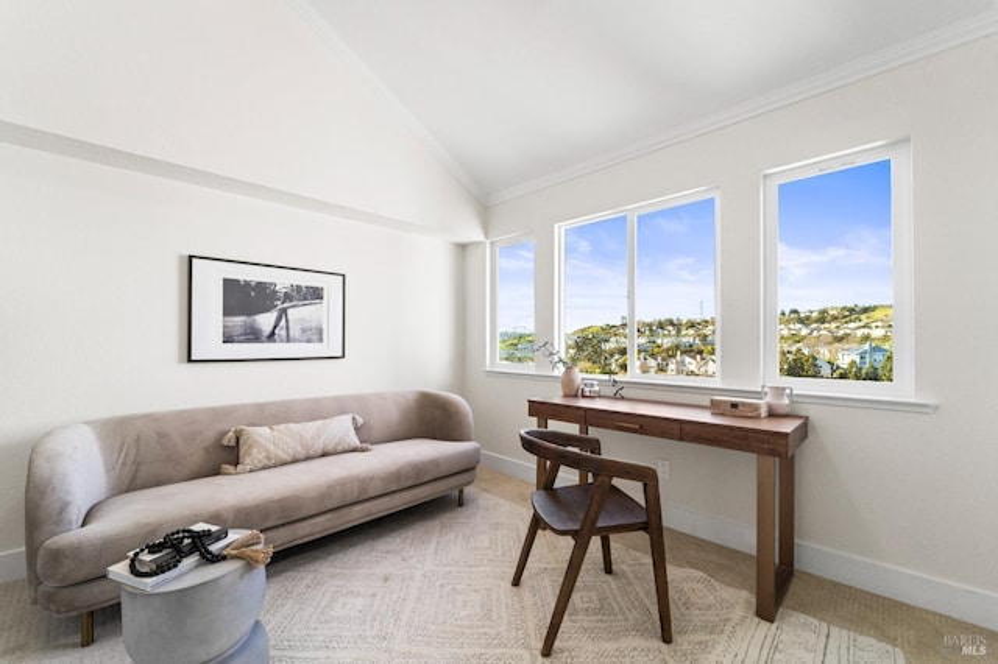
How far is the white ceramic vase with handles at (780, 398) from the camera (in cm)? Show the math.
Edges: (777, 385), (777, 415)
True size ≈ 15.9 cm
Apparent size = 415 - 385 = 30 px
Focal length ≈ 440 px
Distance = focal length * true size / apparent size = 440 * 15.9 / 30 = 233.2 cm
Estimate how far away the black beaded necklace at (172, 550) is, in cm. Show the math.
Edges: (128, 560), (227, 535)
True size ≈ 36.3 cm
Apparent size = sqrt((227 - 128)^2 + (560 - 535)^2) = 102 px
Distance = focal length * true size / apparent size = 440 * 36.3 / 102 = 156.6 cm
